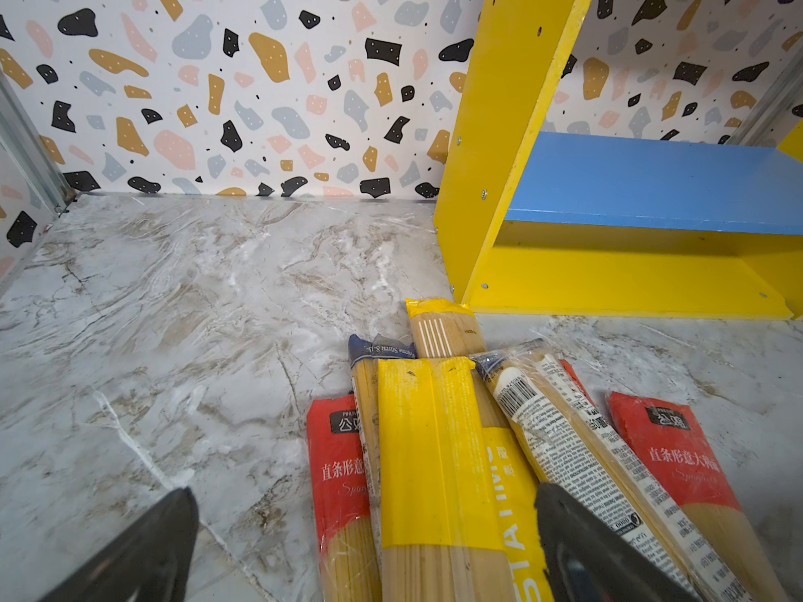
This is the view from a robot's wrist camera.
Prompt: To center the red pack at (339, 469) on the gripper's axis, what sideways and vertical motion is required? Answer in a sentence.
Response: In gripper coordinates, pointing the fingers straight at the red pack at (339, 469) calls for a shift of 0.9 in to the left and 5.6 in down.

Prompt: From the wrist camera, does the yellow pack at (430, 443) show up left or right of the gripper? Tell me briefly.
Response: From what I can see, right.

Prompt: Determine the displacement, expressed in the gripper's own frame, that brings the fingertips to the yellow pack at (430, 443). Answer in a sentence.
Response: Move the gripper 1.9 in to the right, 4.1 in down and 4.9 in forward.

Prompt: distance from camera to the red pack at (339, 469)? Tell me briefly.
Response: Around 11.0 in.

